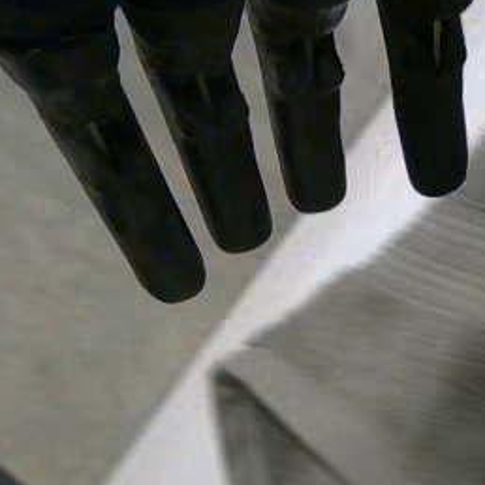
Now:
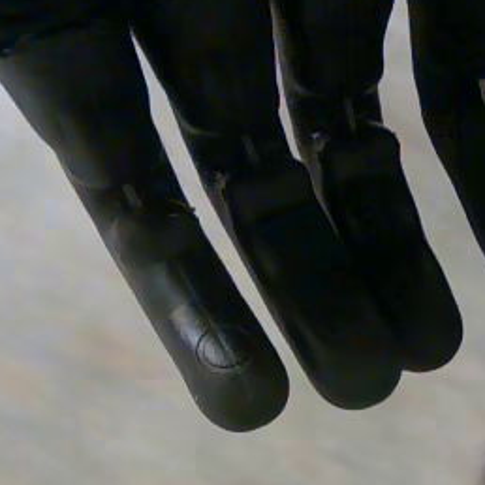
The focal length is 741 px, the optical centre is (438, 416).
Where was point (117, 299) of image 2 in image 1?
out of view
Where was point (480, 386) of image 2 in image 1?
[57, 222]
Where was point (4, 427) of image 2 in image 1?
out of view
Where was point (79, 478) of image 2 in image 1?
out of view
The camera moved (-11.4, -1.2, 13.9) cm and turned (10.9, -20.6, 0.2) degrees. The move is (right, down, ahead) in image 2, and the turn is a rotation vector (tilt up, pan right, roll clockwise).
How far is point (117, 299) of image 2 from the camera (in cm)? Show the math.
Match in image 1: out of view, so can't triangulate
Estimated depth ≈ 54.8 cm
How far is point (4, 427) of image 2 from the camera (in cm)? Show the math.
Match in image 1: out of view, so can't triangulate
Estimated depth ≈ 53.5 cm
